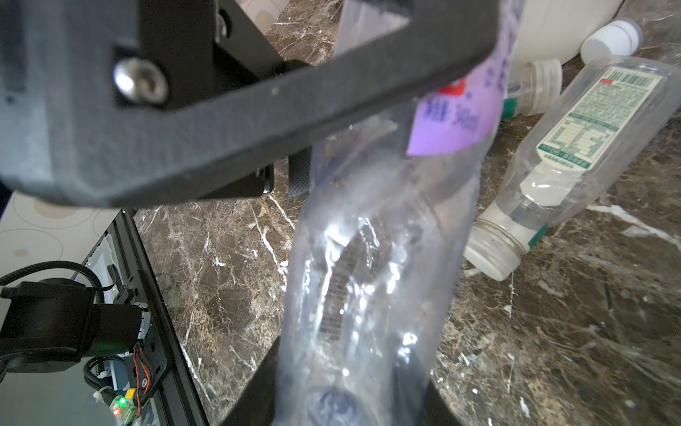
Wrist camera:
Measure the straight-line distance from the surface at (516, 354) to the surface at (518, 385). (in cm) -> ~1.9 centimeters
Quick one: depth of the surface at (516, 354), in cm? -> ~17.7 centimeters
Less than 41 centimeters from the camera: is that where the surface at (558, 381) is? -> Yep
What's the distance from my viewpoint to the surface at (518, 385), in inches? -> ~6.7 inches
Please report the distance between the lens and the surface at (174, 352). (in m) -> ~0.326 meters
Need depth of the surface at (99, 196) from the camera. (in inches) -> ~1.6 inches
